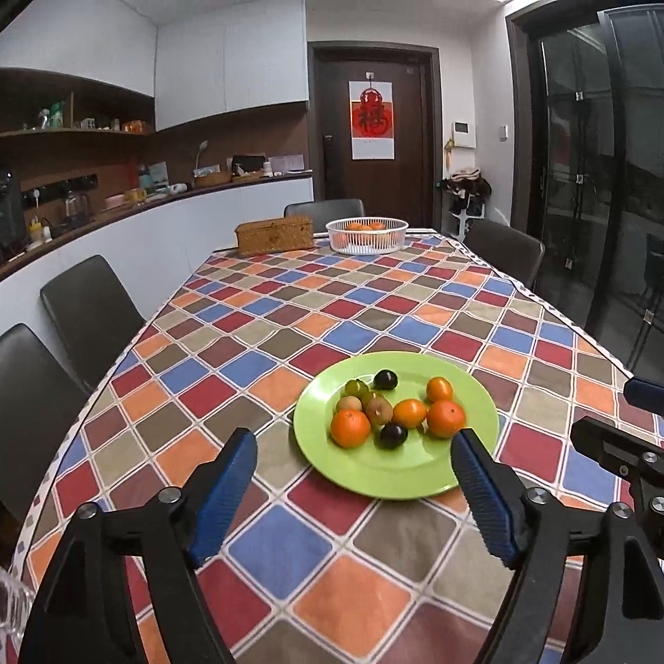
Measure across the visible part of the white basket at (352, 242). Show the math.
True size ≈ 23.3 cm
Opposite edges: (329, 236), (405, 236)
Size in pixels = 405 - 329 = 76 px
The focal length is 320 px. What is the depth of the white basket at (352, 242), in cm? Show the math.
Distance = focal length * true size / size in pixels = 320 * 23.3 / 76 = 98.1 cm
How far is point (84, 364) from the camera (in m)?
0.72
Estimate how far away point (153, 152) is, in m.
1.64
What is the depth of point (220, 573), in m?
0.20
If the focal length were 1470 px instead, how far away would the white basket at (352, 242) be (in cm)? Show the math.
Distance = focal length * true size / size in pixels = 1470 * 23.3 / 76 = 450.7 cm
